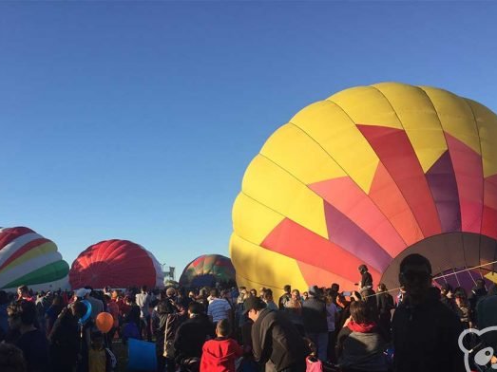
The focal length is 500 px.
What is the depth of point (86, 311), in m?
6.668
